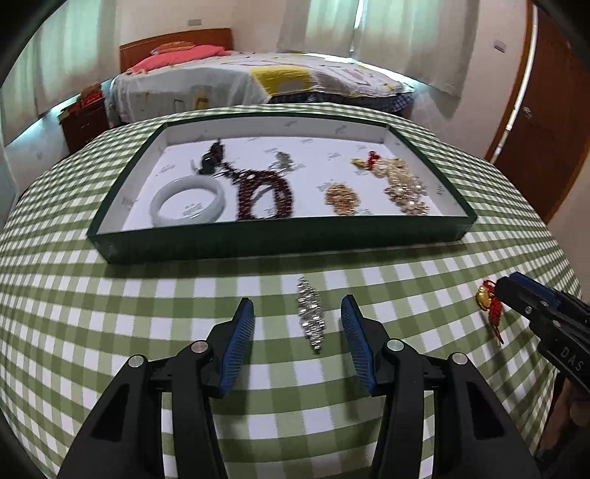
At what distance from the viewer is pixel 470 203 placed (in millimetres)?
251

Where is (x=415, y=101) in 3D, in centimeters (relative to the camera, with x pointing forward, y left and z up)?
(128.3, -88.6, 109.7)

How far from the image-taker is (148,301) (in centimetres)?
12.3

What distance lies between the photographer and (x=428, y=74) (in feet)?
3.436

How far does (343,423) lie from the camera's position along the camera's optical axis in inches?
3.61

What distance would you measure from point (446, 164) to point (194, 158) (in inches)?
15.82

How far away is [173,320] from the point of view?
0.119 metres

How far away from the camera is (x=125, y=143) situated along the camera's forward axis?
273mm

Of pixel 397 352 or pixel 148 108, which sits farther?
pixel 148 108

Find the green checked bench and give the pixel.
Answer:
[111, 332]

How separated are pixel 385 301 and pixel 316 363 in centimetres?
6.4

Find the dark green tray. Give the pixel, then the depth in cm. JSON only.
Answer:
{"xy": [280, 241], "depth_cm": 14.8}

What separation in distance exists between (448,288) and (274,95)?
60.0cm

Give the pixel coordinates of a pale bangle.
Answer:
[188, 201]

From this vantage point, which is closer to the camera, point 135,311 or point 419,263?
point 135,311

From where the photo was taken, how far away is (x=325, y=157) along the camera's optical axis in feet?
0.841

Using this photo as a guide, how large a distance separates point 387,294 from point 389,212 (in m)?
0.091

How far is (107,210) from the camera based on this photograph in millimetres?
133

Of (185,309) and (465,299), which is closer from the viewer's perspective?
(185,309)

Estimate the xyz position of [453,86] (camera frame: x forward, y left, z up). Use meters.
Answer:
(0.972, -1.063, 1.100)
